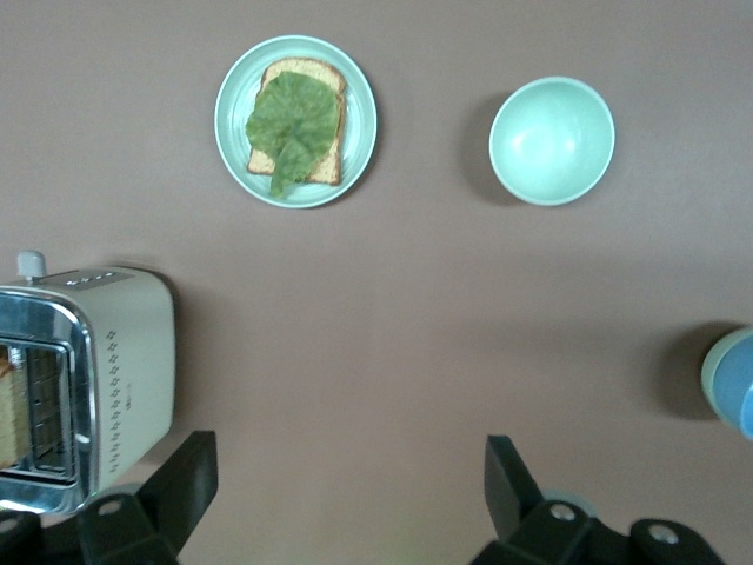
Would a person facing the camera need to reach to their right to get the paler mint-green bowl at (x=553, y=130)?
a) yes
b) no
b
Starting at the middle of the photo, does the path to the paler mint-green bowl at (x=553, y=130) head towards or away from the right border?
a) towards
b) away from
a
